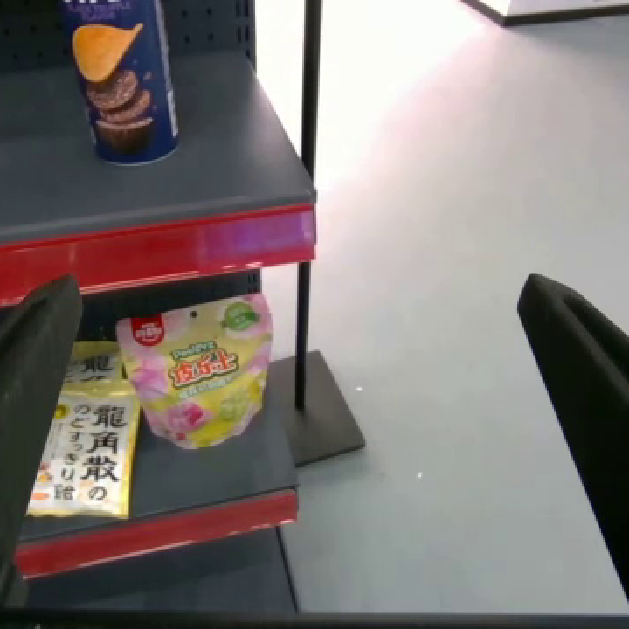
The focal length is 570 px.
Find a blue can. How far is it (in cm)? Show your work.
Location: (137, 42)
Edges: (81, 85), (168, 72)
Size in the image = √((168 − 81)² + (85 − 72)²) = 88 px
Real size ≈ 6.1 cm
Distance from the camera = focal length × real size ÷ size in the image = 570 × 6.1 ÷ 88 = 39.5 cm
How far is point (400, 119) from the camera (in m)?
2.416
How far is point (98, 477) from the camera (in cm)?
71.0
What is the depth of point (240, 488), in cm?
73.5
